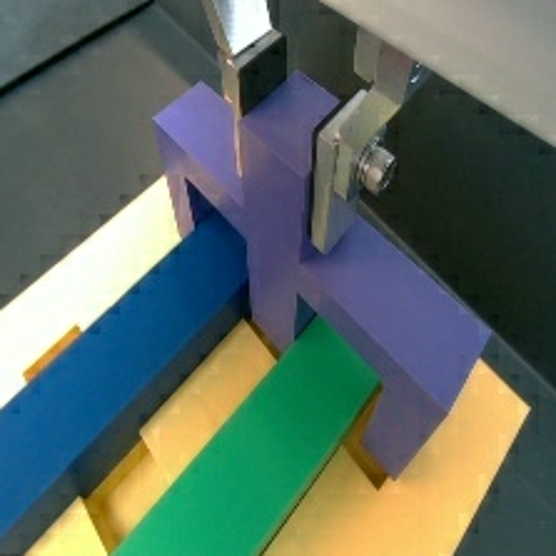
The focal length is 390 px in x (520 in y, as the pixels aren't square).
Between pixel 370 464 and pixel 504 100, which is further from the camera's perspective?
pixel 370 464

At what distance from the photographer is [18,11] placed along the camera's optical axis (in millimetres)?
374

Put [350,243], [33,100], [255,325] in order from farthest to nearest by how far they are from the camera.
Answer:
[33,100], [255,325], [350,243]

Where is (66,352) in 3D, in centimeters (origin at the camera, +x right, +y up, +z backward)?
(-10.0, -2.6, -18.1)

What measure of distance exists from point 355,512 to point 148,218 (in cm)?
17.5

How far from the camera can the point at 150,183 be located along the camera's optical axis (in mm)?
330

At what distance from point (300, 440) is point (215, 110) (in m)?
0.122

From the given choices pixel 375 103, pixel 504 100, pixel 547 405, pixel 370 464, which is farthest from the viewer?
pixel 547 405

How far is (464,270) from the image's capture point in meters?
0.277

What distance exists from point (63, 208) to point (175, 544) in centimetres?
25.0

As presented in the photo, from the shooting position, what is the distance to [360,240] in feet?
0.509

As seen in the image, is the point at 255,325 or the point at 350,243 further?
the point at 255,325

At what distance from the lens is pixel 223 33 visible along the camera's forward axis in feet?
0.407

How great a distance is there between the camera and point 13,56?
0.373m

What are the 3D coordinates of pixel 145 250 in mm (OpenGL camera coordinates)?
(-81, 13, -236)

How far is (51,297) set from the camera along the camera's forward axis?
0.222m

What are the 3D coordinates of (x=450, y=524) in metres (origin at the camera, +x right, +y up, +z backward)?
(0.078, -0.084, -0.177)

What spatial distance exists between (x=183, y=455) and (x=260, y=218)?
97mm

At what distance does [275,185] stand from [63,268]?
0.160 m

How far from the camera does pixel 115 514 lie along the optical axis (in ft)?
0.648

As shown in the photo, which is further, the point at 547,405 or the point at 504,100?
the point at 547,405

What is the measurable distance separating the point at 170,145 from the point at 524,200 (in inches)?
8.02

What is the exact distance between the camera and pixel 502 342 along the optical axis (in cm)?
27.3
